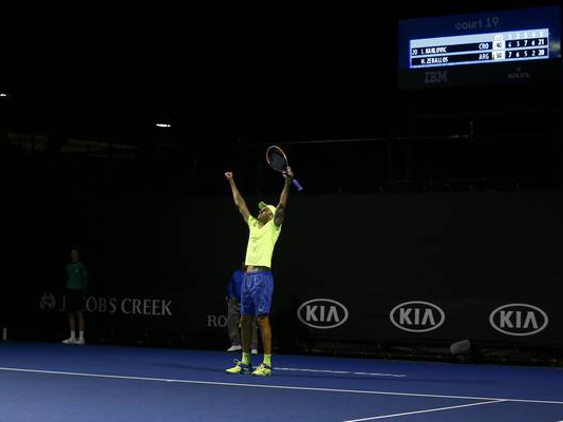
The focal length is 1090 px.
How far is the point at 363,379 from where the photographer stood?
45.9ft

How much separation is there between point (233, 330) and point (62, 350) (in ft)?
9.78

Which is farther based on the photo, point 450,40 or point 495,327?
point 450,40

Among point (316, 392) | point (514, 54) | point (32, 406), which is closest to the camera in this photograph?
point (32, 406)

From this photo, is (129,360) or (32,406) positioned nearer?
(32,406)

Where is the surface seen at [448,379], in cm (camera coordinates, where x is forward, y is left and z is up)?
(1439, -220, -222)

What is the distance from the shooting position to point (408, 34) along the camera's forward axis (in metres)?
21.2

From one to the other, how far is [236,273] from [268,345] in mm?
5302

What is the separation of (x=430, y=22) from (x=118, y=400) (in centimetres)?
1259

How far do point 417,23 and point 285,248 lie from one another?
5.33 metres

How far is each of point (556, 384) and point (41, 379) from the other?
21.0 feet

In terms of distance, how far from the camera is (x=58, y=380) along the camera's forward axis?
12.8 m

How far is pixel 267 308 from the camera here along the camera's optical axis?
1352 cm

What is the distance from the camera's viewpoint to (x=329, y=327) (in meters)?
18.8

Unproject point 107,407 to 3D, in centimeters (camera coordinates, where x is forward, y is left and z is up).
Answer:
(1007, 161, -183)

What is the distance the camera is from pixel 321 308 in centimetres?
1900

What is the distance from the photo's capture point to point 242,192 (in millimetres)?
20100

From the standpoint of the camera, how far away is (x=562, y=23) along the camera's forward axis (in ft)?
65.1

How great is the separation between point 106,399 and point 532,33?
486 inches

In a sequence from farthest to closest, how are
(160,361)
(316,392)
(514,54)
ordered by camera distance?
(514,54) → (160,361) → (316,392)

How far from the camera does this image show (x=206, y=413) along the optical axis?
9.69 m

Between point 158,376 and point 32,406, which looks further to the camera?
point 158,376

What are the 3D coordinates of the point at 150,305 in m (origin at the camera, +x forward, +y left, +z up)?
(20.49, 2.47, -1.78)
